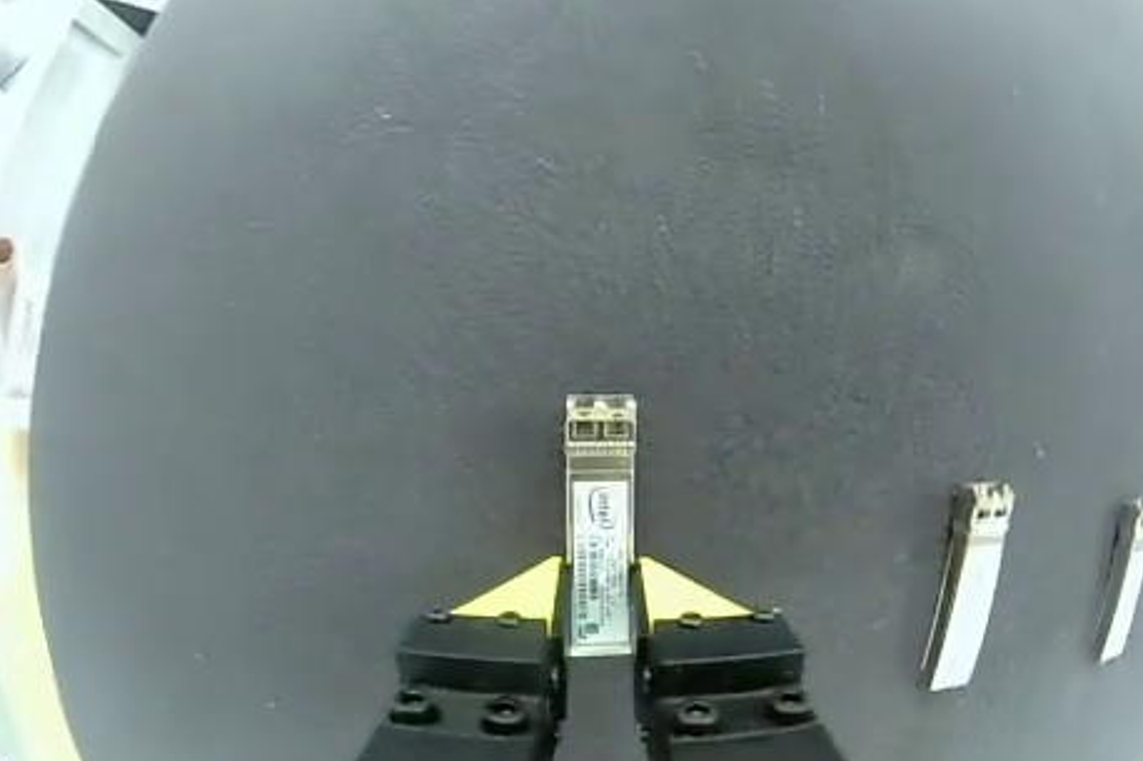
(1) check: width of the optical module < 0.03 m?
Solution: Yep.
